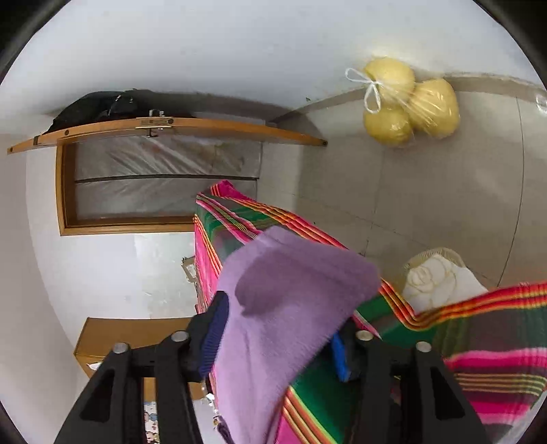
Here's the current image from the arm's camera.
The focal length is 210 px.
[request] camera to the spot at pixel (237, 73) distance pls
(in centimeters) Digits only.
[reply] 74.8
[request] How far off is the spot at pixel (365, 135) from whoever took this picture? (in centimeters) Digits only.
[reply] 77.8
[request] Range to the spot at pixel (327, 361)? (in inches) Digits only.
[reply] 3.1
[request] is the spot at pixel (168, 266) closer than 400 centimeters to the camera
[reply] yes
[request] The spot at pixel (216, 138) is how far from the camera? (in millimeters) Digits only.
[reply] 1827
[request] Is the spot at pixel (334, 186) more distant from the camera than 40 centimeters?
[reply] yes
